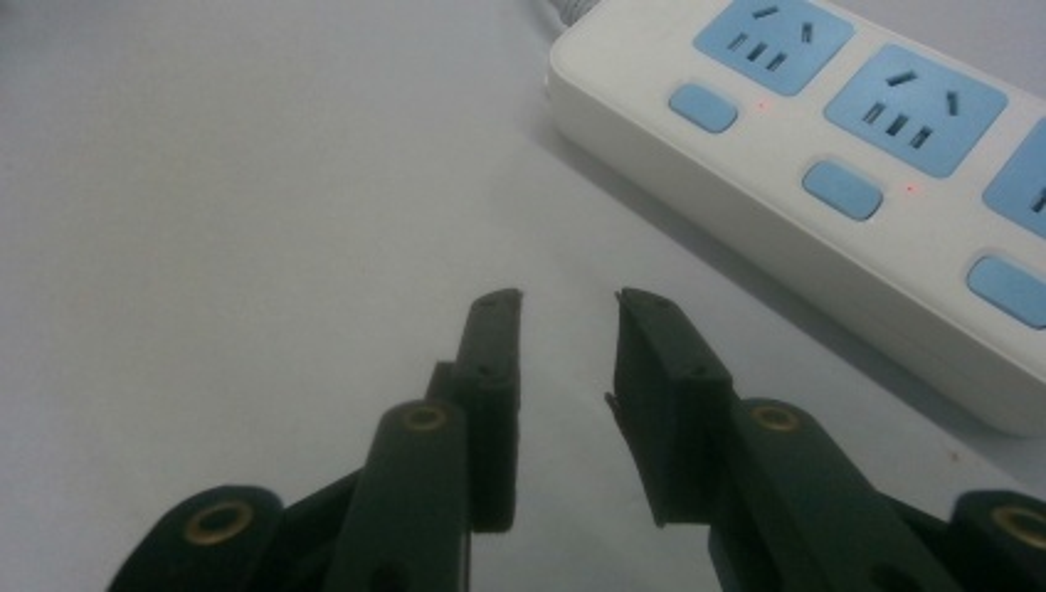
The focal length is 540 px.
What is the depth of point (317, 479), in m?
0.15
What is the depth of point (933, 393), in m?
0.14
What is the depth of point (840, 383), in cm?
14.3
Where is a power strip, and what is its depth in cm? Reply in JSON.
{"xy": [844, 151], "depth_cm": 13.6}
